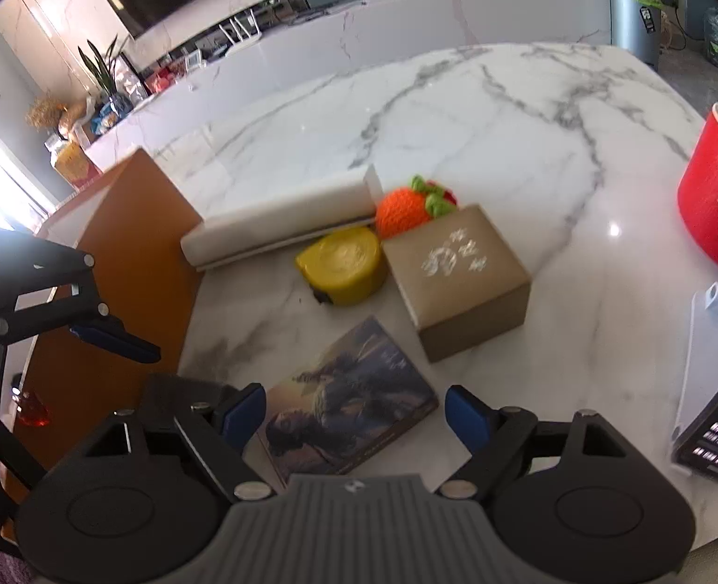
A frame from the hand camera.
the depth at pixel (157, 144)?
1.771 metres
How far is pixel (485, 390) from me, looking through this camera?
0.168 metres
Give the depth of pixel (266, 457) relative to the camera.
0.162 metres
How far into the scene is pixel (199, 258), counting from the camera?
0.256 metres
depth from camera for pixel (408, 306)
0.160 metres
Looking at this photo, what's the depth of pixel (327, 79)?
0.447 metres
